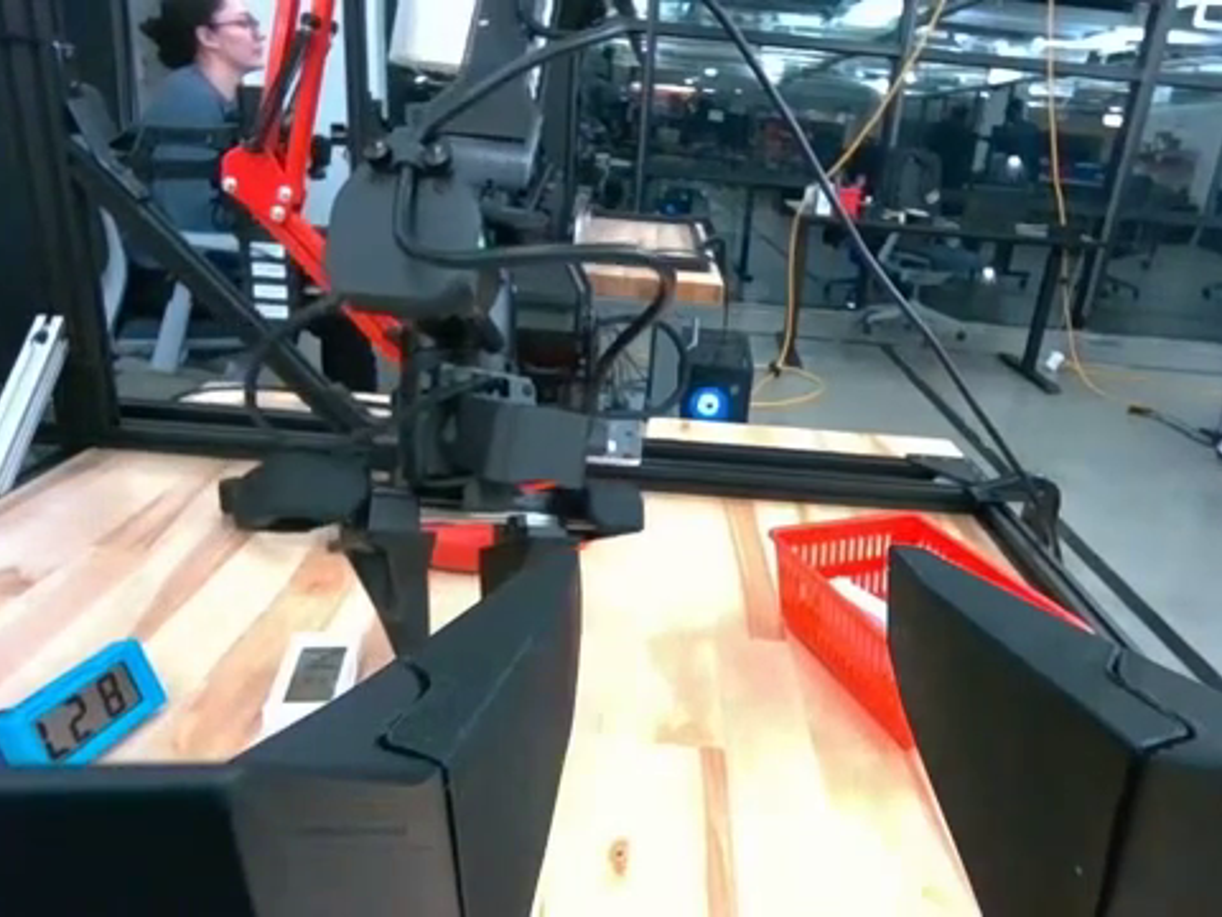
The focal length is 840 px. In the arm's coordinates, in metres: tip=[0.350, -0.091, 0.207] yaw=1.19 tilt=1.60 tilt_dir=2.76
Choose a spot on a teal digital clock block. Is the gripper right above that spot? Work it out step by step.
Teal digital clock block: at (62, 727)
Where the gripper would land: below the image
Error right in the image ≈ -0.249 m
Error up in the image ≈ 0.189 m
Image right, in the arm's axes = (cos(yaw), sin(yaw)) = (cos(1.19), sin(1.19)) = (0.372, 0.928)
Image up, in the arm's axes = (-sin(yaw), cos(yaw)) = (-0.928, 0.372)
Move = error right · image right + error up · image up = -0.249 · (0.372, 0.928) + 0.189 · (-0.928, 0.372) = (-0.268, -0.161) m
New position = tip + move = (0.350, -0.091) + (-0.268, -0.161) = (0.082, -0.252) m
Length of the move = √((-0.268)² + (-0.161)²) = 0.313 m
Lined up (within 0.02 m)? 0.313 ≥ 0.02, so no
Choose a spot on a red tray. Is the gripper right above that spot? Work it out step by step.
Red tray: at (826, 548)
Where the gripper would land: below the image
Error right in the image ≈ 0.097 m
Error up in the image ≈ 0.369 m
Image right, in the arm's axes = (cos(yaw), sin(yaw)) = (cos(1.19), sin(1.19)) = (0.372, 0.928)
Image up, in the arm's axes = (-sin(yaw), cos(yaw)) = (-0.928, 0.372)
Move = error right · image right + error up · image up = 0.097 · (0.372, 0.928) + 0.369 · (-0.928, 0.372) = (-0.306, 0.227) m
New position = tip + move = (0.350, -0.091) + (-0.306, 0.227) = (0.044, 0.136) m
Length of the move = √((-0.306)² + 0.227²) = 0.381 m
Lined up (within 0.02 m)? 0.381 ≥ 0.02, so no
